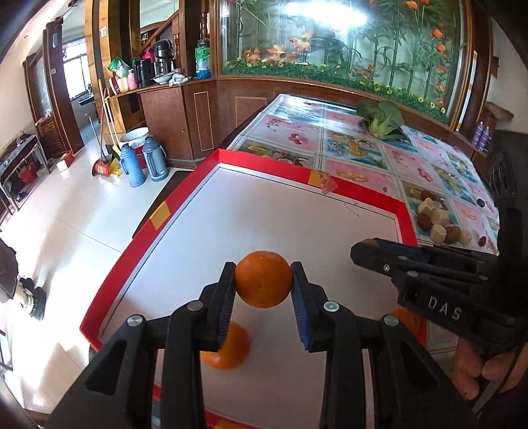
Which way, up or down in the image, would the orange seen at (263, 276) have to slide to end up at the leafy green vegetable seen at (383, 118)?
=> up
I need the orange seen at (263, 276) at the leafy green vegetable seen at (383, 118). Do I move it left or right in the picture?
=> right
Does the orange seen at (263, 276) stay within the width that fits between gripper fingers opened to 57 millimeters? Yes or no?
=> yes
